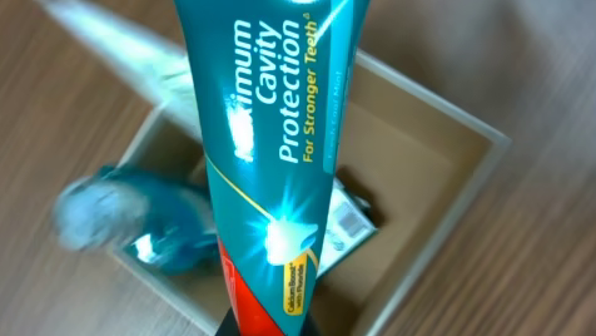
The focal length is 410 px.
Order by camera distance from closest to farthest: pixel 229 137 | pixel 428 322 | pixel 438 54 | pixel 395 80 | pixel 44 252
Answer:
pixel 229 137, pixel 395 80, pixel 428 322, pixel 438 54, pixel 44 252

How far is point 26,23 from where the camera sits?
1.336 feet

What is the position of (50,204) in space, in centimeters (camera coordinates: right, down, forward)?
(-23.9, 3.6, 37.6)

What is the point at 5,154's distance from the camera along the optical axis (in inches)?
15.41

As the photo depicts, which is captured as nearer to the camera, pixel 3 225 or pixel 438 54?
pixel 438 54

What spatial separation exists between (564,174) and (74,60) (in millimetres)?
441

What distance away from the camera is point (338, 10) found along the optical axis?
57 mm

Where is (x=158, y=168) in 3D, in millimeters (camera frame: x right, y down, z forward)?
(-101, 1, 288)

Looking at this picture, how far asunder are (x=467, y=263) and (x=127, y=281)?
287 mm

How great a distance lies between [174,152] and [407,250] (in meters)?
0.19

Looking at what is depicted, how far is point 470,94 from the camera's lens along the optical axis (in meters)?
0.33

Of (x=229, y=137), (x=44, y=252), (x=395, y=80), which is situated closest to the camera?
(x=229, y=137)

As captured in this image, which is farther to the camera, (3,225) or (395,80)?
(3,225)

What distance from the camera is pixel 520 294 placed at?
0.30 m

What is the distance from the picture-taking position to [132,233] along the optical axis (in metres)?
0.20

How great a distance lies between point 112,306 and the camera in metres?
0.35

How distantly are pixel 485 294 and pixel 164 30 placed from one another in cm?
35.5

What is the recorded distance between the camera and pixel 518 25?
331 millimetres

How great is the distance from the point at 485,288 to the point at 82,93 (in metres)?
0.40

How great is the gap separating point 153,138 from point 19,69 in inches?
9.86

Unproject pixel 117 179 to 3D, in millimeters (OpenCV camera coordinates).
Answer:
(-89, 6, 193)

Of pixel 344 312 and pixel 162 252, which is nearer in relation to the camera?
pixel 162 252

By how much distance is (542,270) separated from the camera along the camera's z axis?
304 millimetres
